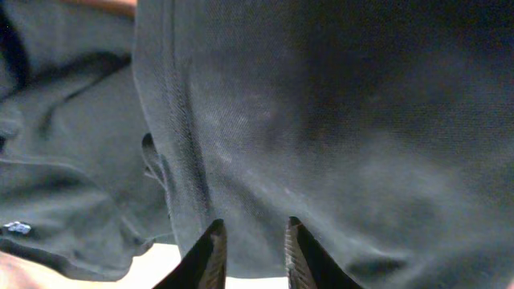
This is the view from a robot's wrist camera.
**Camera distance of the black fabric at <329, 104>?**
Approximately 13.2 centimeters

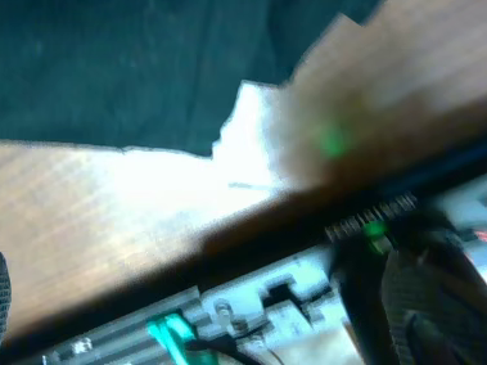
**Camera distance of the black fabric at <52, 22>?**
Approximately 14.5 centimeters

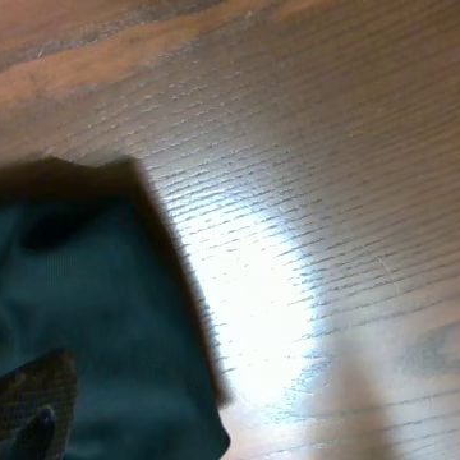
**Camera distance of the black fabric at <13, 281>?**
Approximately 19.1 centimeters

